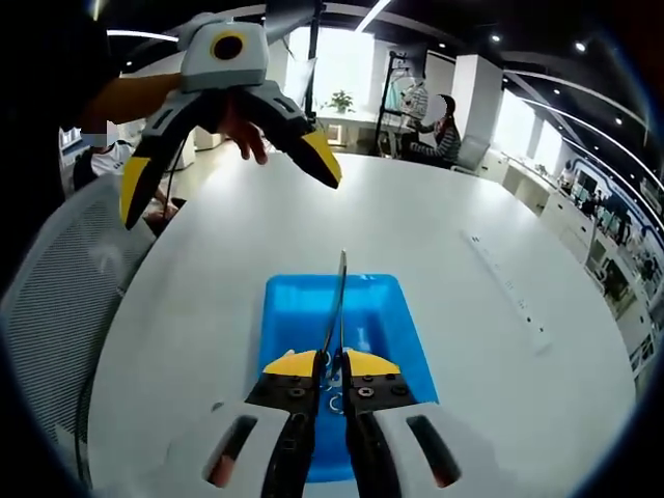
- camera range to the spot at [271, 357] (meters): 0.146
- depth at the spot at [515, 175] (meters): 2.070
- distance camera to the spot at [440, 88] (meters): 2.912
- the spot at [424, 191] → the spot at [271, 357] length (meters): 0.536
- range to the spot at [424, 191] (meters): 0.529
